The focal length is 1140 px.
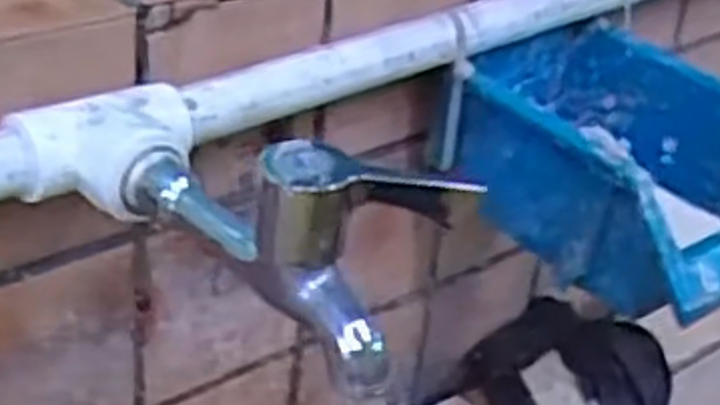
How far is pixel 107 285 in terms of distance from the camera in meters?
0.501

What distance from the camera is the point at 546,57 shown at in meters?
0.659

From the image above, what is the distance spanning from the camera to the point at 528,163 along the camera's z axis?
57.3 cm

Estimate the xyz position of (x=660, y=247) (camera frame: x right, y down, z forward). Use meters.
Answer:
(0.131, 0.020, 0.521)

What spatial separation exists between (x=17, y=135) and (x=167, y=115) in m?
0.065

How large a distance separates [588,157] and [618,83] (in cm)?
13.3

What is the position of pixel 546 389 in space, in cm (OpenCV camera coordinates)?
(11.3, 11.6, 71.9)

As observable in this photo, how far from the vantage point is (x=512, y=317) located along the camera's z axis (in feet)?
2.454

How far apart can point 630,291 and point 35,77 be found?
0.972 ft

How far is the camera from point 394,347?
69.1 cm

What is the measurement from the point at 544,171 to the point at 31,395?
0.266m

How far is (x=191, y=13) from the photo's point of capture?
47.6cm

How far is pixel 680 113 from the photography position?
63.5cm

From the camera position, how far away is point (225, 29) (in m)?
0.492

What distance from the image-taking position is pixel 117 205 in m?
0.418

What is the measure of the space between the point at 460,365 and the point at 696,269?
233 millimetres

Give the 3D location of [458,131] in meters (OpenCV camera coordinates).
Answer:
(0.049, -0.036, 0.587)

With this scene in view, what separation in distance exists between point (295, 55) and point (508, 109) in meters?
0.118
